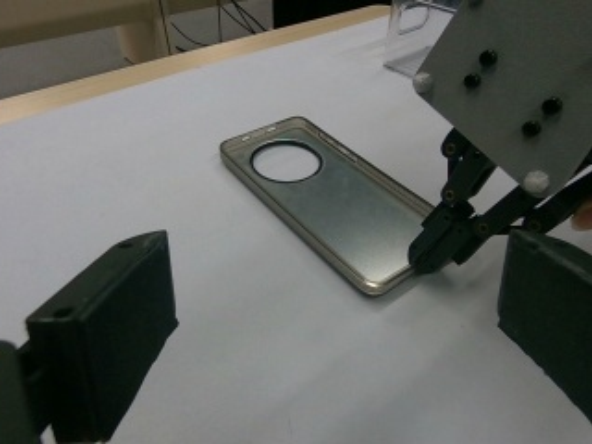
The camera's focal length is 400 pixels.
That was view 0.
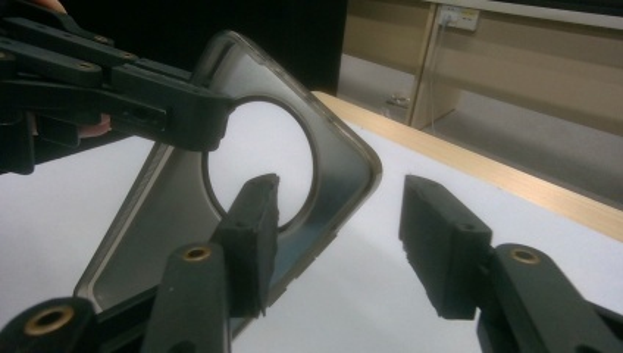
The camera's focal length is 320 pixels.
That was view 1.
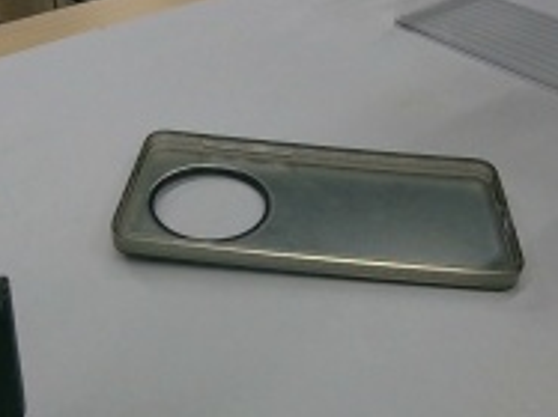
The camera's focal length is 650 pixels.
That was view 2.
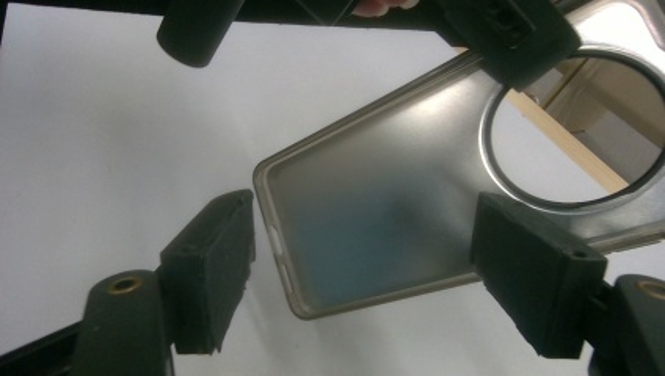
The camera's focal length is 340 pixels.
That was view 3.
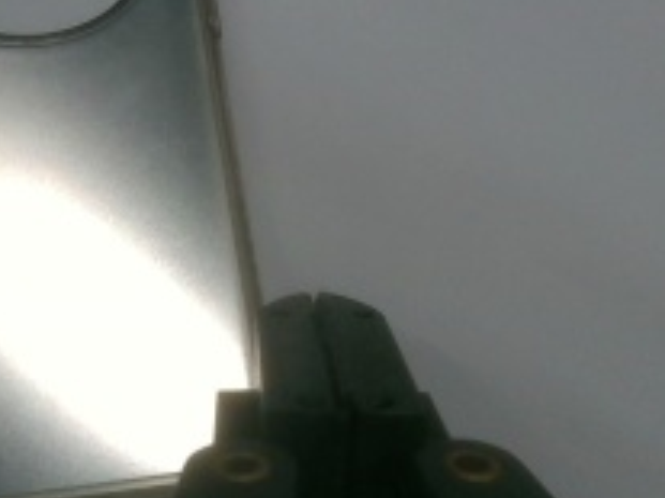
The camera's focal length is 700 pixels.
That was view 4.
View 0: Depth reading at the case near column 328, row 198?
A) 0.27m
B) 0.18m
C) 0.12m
A)
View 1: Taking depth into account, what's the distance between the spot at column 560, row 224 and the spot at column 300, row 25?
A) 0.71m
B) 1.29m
B)
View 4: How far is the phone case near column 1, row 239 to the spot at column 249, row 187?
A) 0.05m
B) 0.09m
A)
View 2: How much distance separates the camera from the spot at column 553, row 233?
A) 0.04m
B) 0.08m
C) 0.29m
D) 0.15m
C)
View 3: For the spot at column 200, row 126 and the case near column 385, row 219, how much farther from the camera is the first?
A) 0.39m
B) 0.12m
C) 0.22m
B)
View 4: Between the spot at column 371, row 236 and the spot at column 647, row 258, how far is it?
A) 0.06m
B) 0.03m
A)
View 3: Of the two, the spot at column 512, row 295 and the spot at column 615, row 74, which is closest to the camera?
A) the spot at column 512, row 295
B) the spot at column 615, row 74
A)
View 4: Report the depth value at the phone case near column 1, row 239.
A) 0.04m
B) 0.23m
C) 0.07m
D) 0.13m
D)
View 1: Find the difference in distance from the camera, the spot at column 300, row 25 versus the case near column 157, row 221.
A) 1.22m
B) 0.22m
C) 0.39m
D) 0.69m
A)
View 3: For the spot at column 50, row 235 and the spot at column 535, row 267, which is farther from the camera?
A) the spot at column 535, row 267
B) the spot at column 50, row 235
B)
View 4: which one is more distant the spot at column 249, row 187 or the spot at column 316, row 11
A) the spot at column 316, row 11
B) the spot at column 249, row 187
A)
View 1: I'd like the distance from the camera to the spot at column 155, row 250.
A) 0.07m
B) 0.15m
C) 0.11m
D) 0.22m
B)
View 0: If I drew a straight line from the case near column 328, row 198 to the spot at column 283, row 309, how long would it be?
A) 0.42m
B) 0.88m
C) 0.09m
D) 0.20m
C)
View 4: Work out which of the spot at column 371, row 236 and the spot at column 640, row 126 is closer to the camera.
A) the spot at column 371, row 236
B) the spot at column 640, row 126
A)
